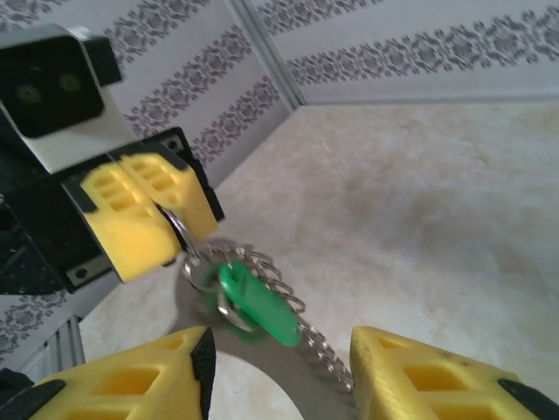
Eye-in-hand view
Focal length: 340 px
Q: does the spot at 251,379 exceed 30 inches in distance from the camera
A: no
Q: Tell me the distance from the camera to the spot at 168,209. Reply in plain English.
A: 5.5 inches.
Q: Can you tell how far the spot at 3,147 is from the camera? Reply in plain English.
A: About 8.5 inches from the camera.
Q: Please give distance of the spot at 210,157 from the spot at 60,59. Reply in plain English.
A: About 26.5 inches apart.
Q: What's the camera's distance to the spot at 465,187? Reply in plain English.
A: Roughly 16.6 inches.
